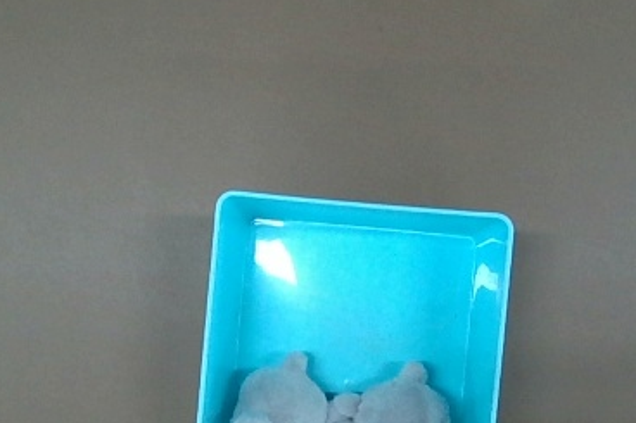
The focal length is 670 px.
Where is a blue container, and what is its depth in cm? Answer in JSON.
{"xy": [206, 401], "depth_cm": 55.6}
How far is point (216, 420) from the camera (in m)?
0.592
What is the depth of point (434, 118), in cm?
64.2
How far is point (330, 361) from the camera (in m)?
0.645
